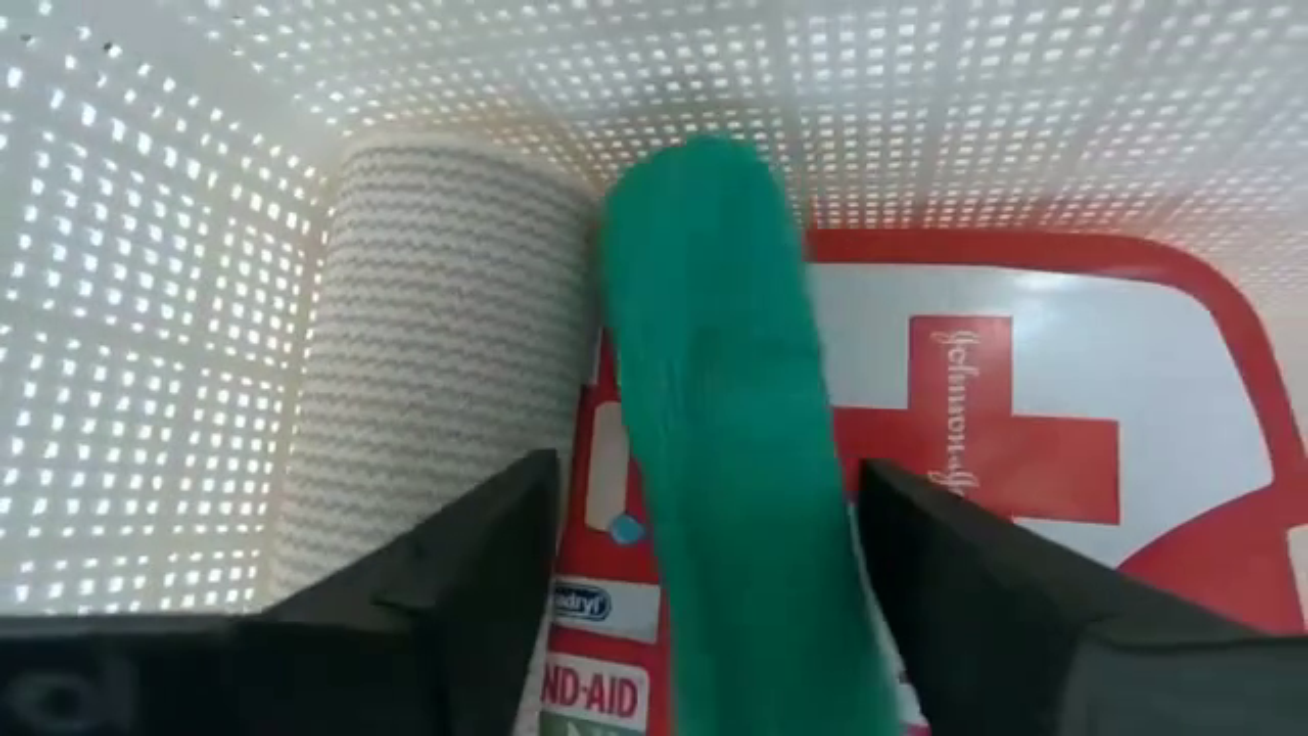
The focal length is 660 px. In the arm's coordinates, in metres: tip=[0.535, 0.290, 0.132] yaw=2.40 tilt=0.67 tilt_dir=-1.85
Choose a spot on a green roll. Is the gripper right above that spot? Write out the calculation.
Green roll: at (728, 409)
Where the gripper would land: (719, 489)
Error right in the image ≈ 0.005 m
Error up in the image ≈ 0.010 m
Image right, in the arm's axes = (cos(yaw), sin(yaw)) = (cos(2.40), sin(2.40)) = (-0.737, 0.675)
Image up, in the arm's axes = (-sin(yaw), cos(yaw)) = (-0.675, -0.737)
Move = error right × image right + error up × image up = 0.005 × (-0.737, 0.675) + 0.010 × (-0.675, -0.737) = (-0.010, -0.004) m
Goal = tip + move = (0.535, 0.290) + (-0.010, -0.004) = (0.525, 0.286) m
Length of the move = √((-0.010)² + (-0.004)²) = 0.011 m
Lined up (within 0.02 m)? 0.011 < 0.02, so yes
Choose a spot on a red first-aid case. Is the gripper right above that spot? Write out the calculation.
Red first-aid case: at (1022, 428)
Where the gripper would land: (719, 489)
Error right in the image ≈ 0.051 m
Error up in the image ≈ 0.011 m
Image right, in the arm's axes = (cos(yaw), sin(yaw)) = (cos(2.40), sin(2.40)) = (-0.737, 0.675)
Image up, in the arm's axes = (-sin(yaw), cos(yaw)) = (-0.675, -0.737)
Move = error right × image right + error up × image up = 0.051 × (-0.737, 0.675) + 0.011 × (-0.675, -0.737) = (-0.045, 0.026) m
Goal = tip + move = (0.535, 0.290) + (-0.045, 0.026) = (0.490, 0.316) m
Length of the move = √((-0.045)² + 0.026²) = 0.052 m
Lined up (within 0.02 m)? 0.052 ≥ 0.02, so no
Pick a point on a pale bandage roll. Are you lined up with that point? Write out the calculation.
Pale bandage roll: at (442, 350)
Where the gripper would land: (719, 489)
Error right in the image ≈ -0.046 m
Error up in the image ≈ 0.025 m
Image right, in the arm's axes = (cos(yaw), sin(yaw)) = (cos(2.40), sin(2.40)) = (-0.737, 0.675)
Image up, in the arm's axes = (-sin(yaw), cos(yaw)) = (-0.675, -0.737)
Move = error right × image right + error up × image up = -0.046 × (-0.737, 0.675) + 0.025 × (-0.675, -0.737) = (0.017, -0.049) m
Goal = tip + move = (0.535, 0.290) + (0.017, -0.049) = (0.552, 0.241) m
Length of the move = √(0.017² + (-0.049)²) = 0.052 m
Lined up (within 0.02 m)? 0.052 ≥ 0.02, so no
